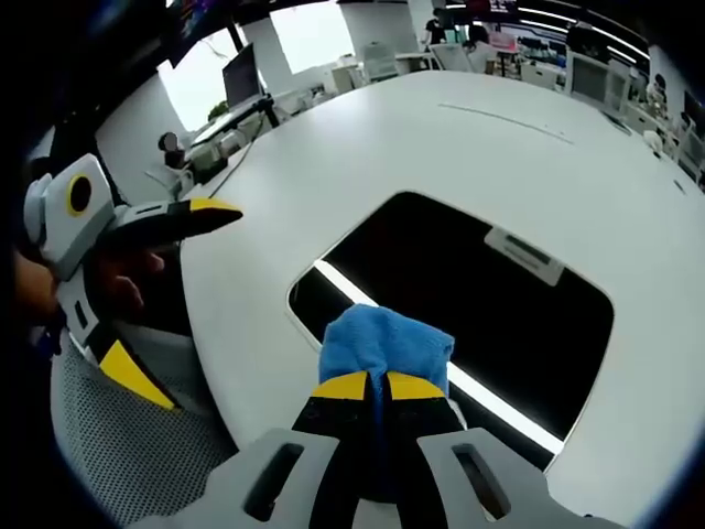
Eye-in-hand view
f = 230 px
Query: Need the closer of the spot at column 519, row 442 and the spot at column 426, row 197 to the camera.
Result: The spot at column 519, row 442
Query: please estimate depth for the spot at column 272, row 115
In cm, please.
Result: 77.4 cm
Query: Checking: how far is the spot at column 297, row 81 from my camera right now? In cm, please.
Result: 336.4 cm
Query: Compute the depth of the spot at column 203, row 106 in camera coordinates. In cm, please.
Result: 238.4 cm
